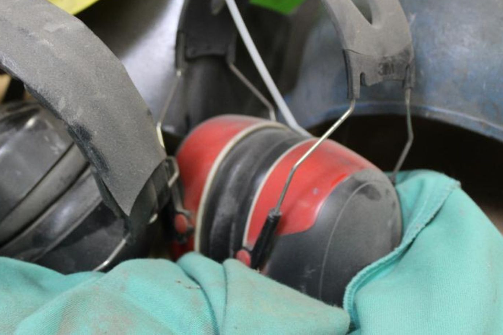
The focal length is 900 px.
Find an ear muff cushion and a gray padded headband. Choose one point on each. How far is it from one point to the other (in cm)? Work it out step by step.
Ear muff cushion: pixel (239, 188), depth ≈ 52.9 cm
Gray padded headband: pixel (53, 84), depth ≈ 43.3 cm
Difference across the image ≈ 11.4 cm
Depth difference = 52.9 − 43.3 = 9.6 cm
Straight-line distance = √(difference across the image² + depth difference²) = √(11.4² + 9.6²) = 14.9 cm
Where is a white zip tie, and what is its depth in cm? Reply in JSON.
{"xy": [240, 23], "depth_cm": 57.2}
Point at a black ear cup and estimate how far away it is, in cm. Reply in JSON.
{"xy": [30, 192], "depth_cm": 50.5}
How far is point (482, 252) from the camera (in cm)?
48.3
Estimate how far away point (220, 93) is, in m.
0.665
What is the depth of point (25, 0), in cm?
46.7
